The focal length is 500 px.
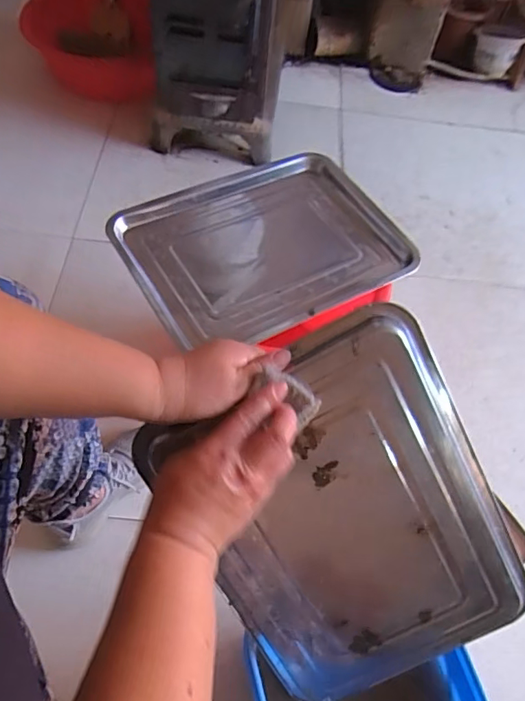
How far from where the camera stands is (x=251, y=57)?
44.08 inches

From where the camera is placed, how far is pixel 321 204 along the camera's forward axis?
0.815m

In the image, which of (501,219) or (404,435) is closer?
(404,435)

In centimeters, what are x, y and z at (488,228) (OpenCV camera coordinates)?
(53.7, -27.8, 123.0)

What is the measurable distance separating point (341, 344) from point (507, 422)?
2.271ft

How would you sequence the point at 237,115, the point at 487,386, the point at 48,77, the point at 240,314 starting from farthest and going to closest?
the point at 48,77 → the point at 237,115 → the point at 487,386 → the point at 240,314

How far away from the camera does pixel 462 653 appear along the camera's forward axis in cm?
52.3

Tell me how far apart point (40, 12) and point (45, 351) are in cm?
149.7

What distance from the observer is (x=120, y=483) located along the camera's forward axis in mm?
751

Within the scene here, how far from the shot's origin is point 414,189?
1319 mm

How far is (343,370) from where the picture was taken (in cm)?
43.1

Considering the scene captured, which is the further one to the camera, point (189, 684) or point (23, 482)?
point (23, 482)

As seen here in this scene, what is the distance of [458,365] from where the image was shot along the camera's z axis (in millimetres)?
1038

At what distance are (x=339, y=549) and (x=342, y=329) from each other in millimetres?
213

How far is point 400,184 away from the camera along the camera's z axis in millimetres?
1351

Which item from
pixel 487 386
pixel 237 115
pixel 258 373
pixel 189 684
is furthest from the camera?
pixel 237 115

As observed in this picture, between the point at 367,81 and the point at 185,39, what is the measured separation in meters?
0.642

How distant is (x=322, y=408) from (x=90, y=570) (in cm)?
54.6

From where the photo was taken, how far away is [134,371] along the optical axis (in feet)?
1.263

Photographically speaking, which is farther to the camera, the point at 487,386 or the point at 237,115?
the point at 237,115

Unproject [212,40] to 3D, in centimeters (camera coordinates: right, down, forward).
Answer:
(-10.1, -62.1, 110.9)

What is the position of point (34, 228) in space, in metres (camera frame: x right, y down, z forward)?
(-0.500, -0.256, 1.145)

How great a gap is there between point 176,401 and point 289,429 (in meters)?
0.093
